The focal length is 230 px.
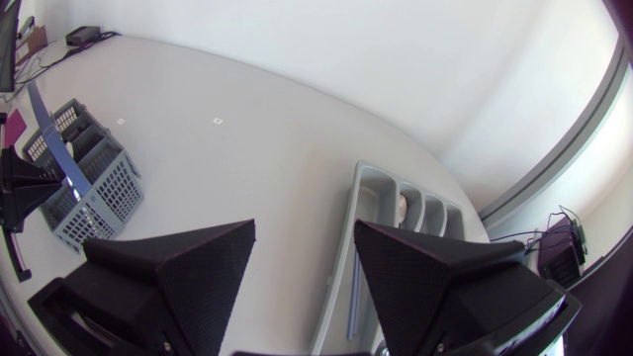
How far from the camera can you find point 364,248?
0.328 ft

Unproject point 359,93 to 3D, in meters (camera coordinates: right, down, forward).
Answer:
(0.151, -0.214, 0.620)

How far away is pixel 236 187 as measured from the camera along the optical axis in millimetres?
364

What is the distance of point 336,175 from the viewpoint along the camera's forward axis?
0.447 m

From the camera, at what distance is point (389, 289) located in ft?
0.242

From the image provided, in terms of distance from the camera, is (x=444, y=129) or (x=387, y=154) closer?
(x=387, y=154)

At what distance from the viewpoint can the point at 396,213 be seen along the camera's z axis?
35.7cm

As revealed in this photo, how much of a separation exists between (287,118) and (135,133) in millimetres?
343

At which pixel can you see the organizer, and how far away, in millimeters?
(369, 187), 433 millimeters

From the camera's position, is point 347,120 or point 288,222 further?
point 347,120

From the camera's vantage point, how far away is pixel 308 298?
28.5cm

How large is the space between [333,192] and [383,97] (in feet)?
1.172

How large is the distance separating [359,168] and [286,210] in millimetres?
147

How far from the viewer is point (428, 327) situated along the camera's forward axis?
0.047 metres

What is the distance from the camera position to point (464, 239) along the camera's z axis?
368 millimetres

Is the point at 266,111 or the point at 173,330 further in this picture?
the point at 266,111

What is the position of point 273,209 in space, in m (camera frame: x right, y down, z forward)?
(-0.056, 0.069, 0.360)

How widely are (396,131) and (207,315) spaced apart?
0.660m
